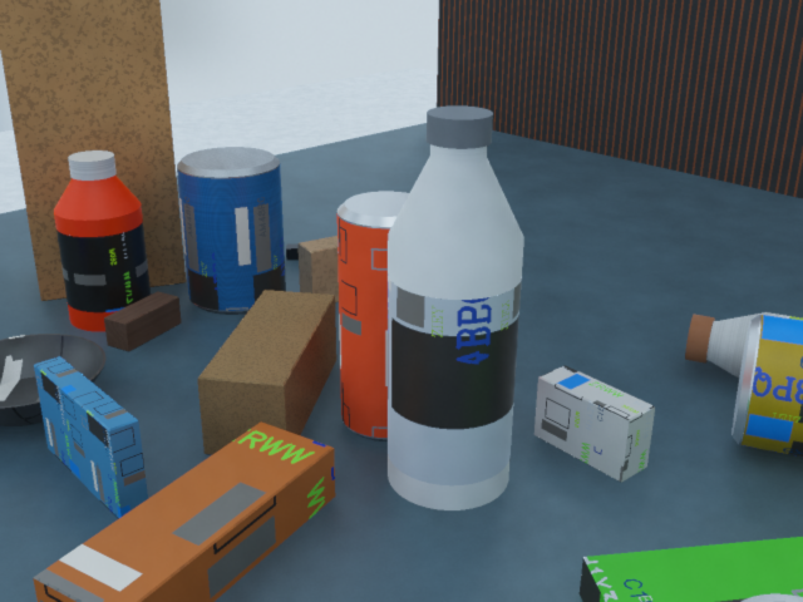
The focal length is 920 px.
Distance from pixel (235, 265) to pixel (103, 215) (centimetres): 9.7
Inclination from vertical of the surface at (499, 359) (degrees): 0
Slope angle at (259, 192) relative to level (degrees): 90
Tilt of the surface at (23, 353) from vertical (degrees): 40
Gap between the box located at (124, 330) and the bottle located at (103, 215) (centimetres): 0.6
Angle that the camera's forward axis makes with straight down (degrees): 66
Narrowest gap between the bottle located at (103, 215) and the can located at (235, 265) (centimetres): 2.8
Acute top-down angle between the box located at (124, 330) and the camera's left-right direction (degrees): 62
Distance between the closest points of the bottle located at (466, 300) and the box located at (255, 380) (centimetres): 5.5
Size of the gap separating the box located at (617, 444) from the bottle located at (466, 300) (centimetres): 3.2
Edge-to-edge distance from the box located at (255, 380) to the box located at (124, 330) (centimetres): 8.4
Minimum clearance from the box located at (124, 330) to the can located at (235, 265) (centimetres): 2.2
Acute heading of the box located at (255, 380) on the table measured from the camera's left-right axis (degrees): 81
